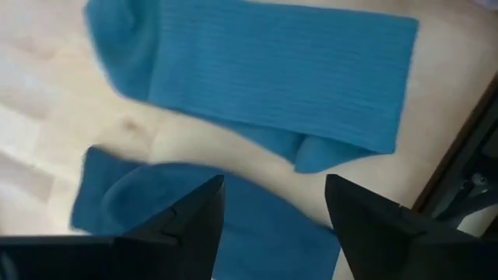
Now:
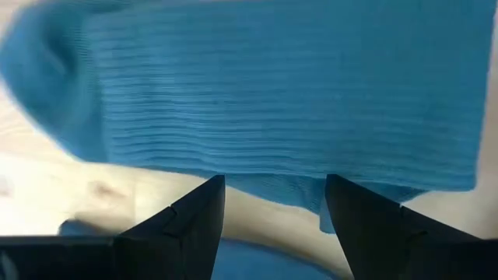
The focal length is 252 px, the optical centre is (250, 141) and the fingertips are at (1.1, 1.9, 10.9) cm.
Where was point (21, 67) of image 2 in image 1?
[103, 13]
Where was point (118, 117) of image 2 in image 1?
[165, 68]
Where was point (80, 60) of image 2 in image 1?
[147, 19]
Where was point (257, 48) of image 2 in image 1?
[274, 37]
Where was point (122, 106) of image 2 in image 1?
[170, 60]
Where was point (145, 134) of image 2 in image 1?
[180, 84]
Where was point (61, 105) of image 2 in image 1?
[124, 48]
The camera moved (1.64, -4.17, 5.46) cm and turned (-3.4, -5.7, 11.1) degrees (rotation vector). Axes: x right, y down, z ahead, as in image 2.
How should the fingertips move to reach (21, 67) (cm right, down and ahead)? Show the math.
Same point in image 1: (103, 13)
Lens distortion: small
Corrected for the turn = (103, 13) rotated by (3.4, 5.7, -11.1) degrees = (109, 29)
Shift in x = 109 − 21 = 88 px
Pixels from centre = 109 − 250 = -141 px
Depth = (focal length × move right − pixels from centre × move ahead) / shift = (252 × 1.64 − (-141) × 5.46) / 88 = (413.28 − (-769.86)) / 88 = 1183.14 / 88 = 13.4 cm
Right of the camera = (x − centre x) × depth / focal length = (21 − 250) × 13.4 / 252 = -12.2 cm
Down from the camera = (y − centre y) × depth / focal length = (67 − 141) × 13.4 / 252 = -3.9 cm
From the fingertips = (right, down, depth) − fingertips = (-12.2, -3.9, 13.4) − (1.1, 1.9, 10.9) = (-13.3, -5.8, 2.5) cm
Would the fingertips close on that exact spot? no
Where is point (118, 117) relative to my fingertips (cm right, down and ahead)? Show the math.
Same point in image 1: (165, 68)
Lens distortion: small
Corrected for the turn = (165, 68) rotated by (3.4, 5.7, -11.1) degrees = (177, 69)
Shift in x = 177 − 118 = 59 px
Pixels from centre = 177 − 250 = -73 px
Depth = (focal length × move right − pixels from centre × move ahead) / shift = (252 × 1.64 − (-73) × 5.46) / 59 = (413.28 − (-398.58)) / 59 = 811.86 / 59 = 13.8 cm
Right of the camera = (x − centre x) × depth / focal length = (118 − 250) × 13.8 / 252 = -7.2 cm
Down from the camera = (y − centre y) × depth / focal length = (117 − 141) × 13.8 / 252 = -1.3 cm
From the fingertips = (right, down, depth) − fingertips = (-7.2, -1.3, 13.8) − (1.1, 1.9, 10.9) = (-8.3, -3.2, 2.9) cm
Would the fingertips close on that exact spot? no
